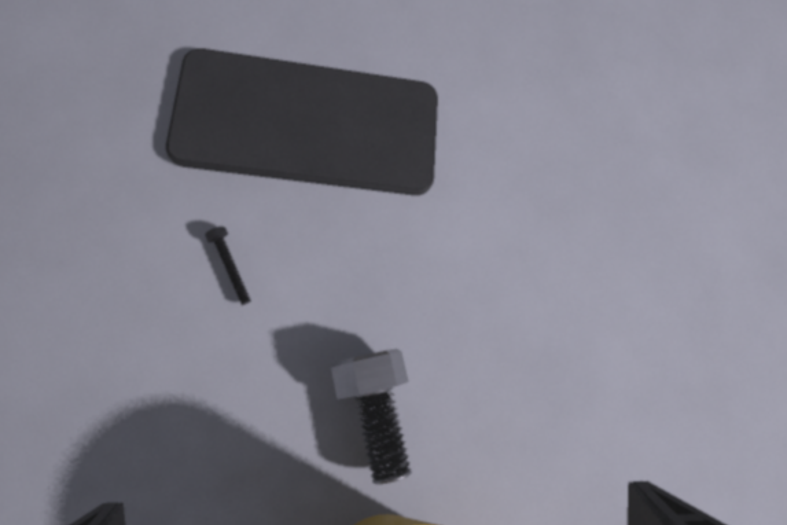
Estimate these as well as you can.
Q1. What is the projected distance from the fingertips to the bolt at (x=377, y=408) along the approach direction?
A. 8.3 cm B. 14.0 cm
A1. B

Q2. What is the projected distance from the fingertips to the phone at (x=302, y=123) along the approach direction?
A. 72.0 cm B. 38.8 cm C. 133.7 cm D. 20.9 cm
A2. D

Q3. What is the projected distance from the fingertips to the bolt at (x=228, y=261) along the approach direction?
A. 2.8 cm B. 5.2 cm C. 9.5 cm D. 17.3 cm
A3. D

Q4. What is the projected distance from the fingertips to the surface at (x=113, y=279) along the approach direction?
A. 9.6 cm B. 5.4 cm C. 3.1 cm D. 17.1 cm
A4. D

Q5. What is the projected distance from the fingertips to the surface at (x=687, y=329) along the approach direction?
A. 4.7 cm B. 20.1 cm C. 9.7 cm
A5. B

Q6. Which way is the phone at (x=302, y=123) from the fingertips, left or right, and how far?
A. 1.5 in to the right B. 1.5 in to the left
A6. B

